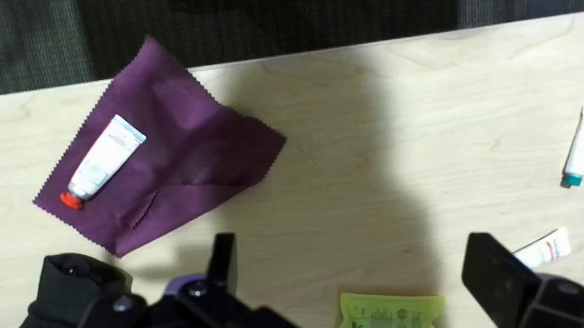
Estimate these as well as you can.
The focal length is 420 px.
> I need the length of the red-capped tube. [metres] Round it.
0.09
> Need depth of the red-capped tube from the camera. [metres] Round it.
0.35
